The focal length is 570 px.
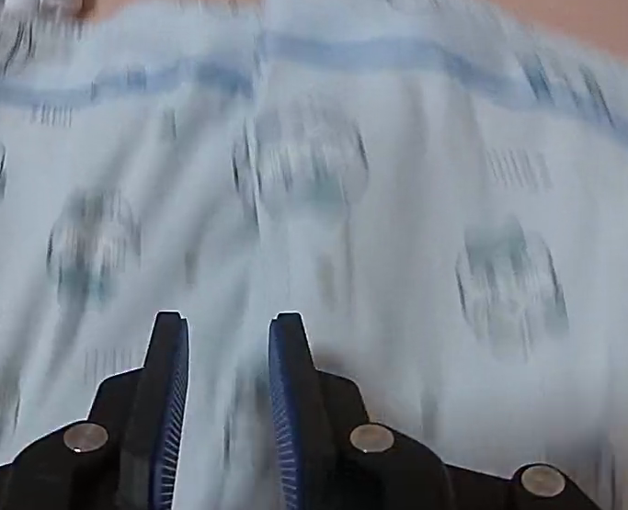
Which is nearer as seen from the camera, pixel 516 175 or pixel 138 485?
pixel 138 485

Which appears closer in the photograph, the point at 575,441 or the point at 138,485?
the point at 138,485

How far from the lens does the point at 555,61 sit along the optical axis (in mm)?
187

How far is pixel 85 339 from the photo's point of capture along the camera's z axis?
0.160m

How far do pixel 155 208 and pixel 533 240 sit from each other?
0.117m

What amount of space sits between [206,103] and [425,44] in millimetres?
77

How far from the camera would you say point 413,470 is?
0.238ft

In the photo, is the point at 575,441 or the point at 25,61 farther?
the point at 25,61

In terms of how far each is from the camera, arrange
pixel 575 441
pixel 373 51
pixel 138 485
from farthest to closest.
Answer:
pixel 373 51 → pixel 575 441 → pixel 138 485

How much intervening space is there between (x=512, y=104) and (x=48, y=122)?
168mm

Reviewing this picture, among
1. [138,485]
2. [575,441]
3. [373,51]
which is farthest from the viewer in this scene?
[373,51]

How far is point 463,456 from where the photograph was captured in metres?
0.144

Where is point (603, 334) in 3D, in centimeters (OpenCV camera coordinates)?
(8.7, 2.5, 15.4)

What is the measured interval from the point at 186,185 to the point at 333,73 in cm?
5.9

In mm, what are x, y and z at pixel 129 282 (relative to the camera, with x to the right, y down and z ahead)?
(-55, 9, 166)

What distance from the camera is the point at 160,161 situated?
0.177 metres

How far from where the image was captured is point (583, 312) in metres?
0.157

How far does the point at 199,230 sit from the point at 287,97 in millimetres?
50

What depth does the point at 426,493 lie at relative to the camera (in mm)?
68

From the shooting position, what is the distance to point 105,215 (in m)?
0.173

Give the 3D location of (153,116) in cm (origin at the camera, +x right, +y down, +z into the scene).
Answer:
(-5.4, -4.7, 18.4)

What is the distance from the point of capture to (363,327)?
0.498 feet
